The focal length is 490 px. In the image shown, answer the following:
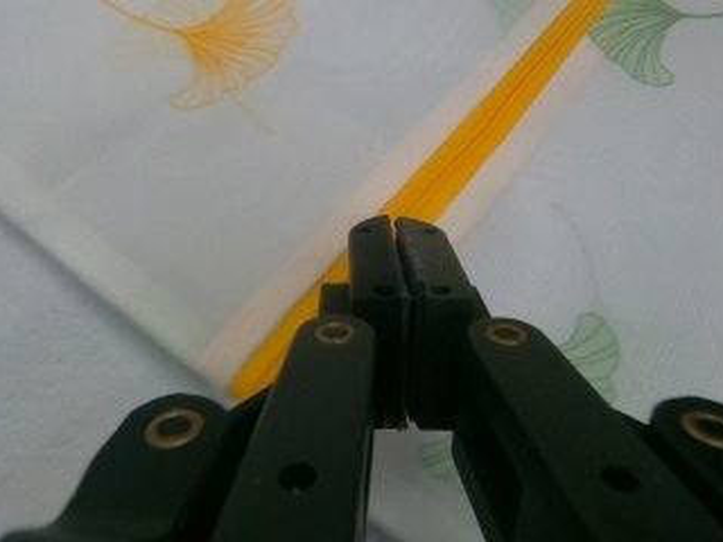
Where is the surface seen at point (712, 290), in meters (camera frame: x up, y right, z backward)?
(-0.006, 0.106, -0.147)

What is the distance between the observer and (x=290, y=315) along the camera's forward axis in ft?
0.389

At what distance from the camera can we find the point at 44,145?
13.5 cm

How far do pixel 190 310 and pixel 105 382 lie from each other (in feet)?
0.077

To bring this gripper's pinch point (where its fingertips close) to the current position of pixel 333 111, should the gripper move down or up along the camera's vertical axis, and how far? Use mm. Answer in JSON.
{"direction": "up", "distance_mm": 51}

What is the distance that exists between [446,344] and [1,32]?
155 mm

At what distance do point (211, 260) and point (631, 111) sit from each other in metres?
0.142

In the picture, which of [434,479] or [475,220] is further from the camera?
[475,220]

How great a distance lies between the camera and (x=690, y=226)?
0.502 feet

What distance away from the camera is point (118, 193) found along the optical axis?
12.7 centimetres

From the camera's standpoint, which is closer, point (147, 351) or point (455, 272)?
point (455, 272)

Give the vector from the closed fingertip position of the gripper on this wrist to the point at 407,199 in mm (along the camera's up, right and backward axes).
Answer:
(23, 4, -30)

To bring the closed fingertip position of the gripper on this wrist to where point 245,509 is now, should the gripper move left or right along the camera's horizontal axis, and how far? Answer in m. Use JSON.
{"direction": "left", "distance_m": 0.021}

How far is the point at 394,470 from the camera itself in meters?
0.106

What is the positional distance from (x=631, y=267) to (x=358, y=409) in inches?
4.55

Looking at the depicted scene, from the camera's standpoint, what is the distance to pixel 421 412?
0.276 ft

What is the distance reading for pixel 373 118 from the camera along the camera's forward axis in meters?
0.154

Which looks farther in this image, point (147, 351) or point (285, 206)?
point (285, 206)

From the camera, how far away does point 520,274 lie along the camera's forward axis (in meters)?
0.135

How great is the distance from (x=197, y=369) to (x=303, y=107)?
0.085 metres

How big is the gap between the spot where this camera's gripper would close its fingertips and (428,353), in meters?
0.032

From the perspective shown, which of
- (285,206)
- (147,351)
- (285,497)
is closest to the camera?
(285,497)

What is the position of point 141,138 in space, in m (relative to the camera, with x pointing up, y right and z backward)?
(0.038, -0.063, -0.140)

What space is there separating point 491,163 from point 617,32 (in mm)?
71

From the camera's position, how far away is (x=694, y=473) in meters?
0.054

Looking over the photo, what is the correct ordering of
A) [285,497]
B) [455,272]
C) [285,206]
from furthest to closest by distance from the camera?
[285,206], [455,272], [285,497]

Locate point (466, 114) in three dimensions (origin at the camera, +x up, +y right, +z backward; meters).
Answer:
(0.049, 0.033, -0.154)
